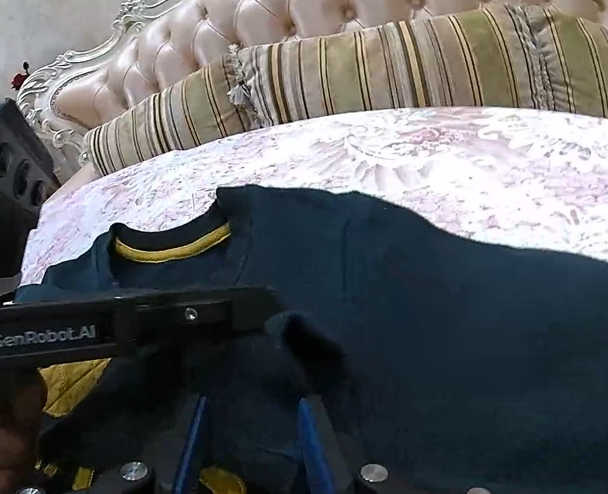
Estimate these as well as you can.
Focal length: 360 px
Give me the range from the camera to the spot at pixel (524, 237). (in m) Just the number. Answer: 0.171
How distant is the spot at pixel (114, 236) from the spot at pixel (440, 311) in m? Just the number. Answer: 0.253
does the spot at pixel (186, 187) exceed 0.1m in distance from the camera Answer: yes
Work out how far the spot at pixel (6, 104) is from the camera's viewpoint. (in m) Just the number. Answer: 0.089
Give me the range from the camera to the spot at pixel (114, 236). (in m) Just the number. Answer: 0.270
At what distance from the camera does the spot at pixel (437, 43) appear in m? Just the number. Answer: 0.471
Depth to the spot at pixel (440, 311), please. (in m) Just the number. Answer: 0.139
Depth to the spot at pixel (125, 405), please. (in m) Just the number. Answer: 0.142
